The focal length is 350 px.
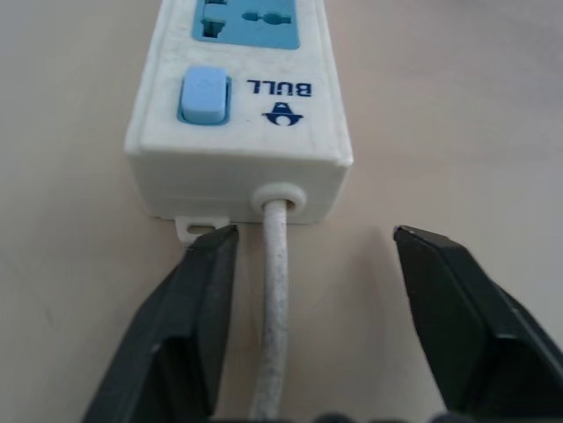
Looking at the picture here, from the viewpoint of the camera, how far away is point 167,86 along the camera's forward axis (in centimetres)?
9.5

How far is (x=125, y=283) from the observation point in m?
0.104

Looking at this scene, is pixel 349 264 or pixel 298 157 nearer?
pixel 298 157

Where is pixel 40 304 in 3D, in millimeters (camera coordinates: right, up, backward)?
(-69, -26, -98)

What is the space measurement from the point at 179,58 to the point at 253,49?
2.3cm

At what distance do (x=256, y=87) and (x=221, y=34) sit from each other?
0.087 ft

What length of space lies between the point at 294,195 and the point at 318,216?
15 mm

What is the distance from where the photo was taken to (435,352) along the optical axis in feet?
0.255

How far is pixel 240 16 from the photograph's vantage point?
116mm

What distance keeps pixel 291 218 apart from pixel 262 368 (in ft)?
0.152

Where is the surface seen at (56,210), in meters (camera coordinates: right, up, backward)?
(-0.074, 0.001, -0.113)

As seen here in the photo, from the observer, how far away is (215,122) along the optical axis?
9.0 cm

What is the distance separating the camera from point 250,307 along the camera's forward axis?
10.2 centimetres

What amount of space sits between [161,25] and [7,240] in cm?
8.3

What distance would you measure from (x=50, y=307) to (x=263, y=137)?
0.077m

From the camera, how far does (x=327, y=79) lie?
105 mm

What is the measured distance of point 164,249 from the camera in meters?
0.111

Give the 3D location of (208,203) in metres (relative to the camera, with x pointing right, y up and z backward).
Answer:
(-0.022, 0.003, -0.102)

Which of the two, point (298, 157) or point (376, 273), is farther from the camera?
point (376, 273)

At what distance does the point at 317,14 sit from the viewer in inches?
4.75
